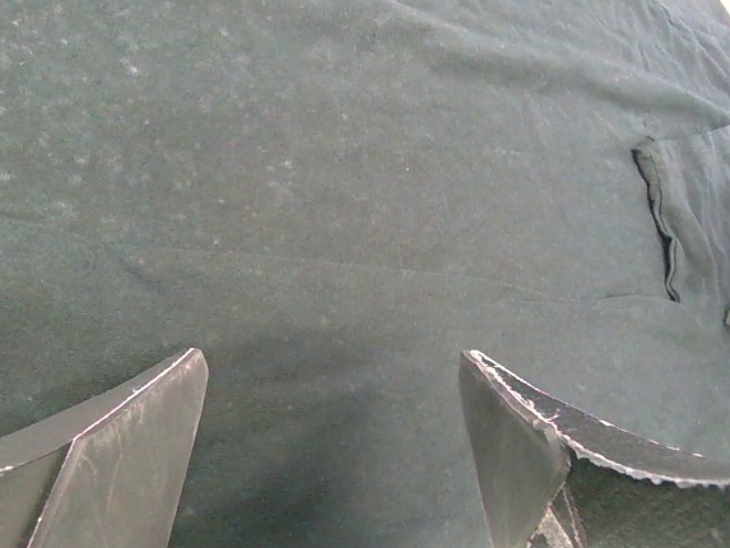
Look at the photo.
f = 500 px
**Question:** Guess how far the surface at (265,281) is from the lens.
**Answer:** 173 mm.

**Question:** The surface at (587,37) nearer to the lens than the surface at (352,450)? True or false?
**Answer:** False

**Question:** Is the camera more than 600 mm away from the surface at (659,441)? True or false?
**Answer:** False

**Question:** Please tell me the depth of the surface at (275,340) as seen from the camera.
**Answer:** It's roughly 169 mm from the lens.

**Question:** Estimate the distance between the camera and the surface at (508,93).
**Answer:** It's 274 mm away.

**Question:** What depth does the camera see the surface at (275,189) at?
**Answer:** The depth is 184 mm.

